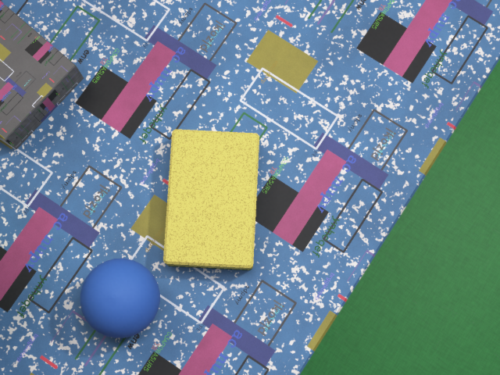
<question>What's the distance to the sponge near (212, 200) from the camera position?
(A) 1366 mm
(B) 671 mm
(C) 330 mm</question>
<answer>(B) 671 mm</answer>
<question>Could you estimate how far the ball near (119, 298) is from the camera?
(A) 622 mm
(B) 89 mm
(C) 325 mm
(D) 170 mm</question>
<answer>(A) 622 mm</answer>
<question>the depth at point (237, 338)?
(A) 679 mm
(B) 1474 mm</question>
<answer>(A) 679 mm</answer>
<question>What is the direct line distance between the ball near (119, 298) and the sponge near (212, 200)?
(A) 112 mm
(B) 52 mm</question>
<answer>(A) 112 mm</answer>
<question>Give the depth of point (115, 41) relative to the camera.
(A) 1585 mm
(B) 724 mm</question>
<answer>(B) 724 mm</answer>
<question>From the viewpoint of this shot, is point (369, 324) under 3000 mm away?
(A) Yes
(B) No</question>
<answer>(A) Yes</answer>
